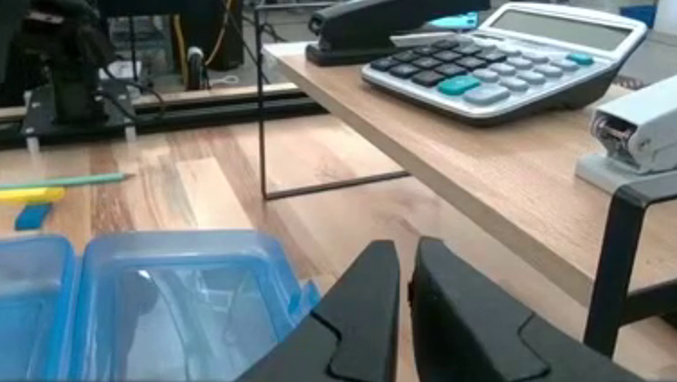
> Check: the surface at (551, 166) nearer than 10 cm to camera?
nope
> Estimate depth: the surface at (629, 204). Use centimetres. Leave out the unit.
16.2
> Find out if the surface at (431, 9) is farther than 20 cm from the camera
yep
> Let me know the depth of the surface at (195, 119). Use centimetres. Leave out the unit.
77.2
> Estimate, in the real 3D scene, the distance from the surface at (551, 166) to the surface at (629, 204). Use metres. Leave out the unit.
0.109
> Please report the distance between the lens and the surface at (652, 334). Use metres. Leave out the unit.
0.392
